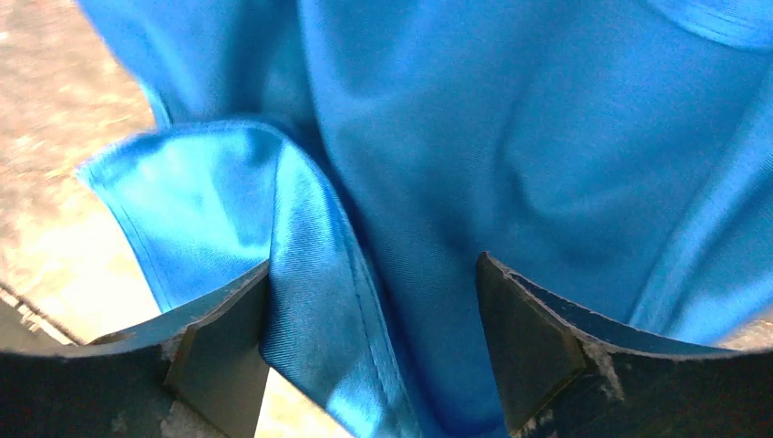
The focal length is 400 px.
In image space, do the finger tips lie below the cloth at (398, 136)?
Yes.
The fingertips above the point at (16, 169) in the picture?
No.
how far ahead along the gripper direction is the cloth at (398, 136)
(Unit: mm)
38 mm along the approach axis.
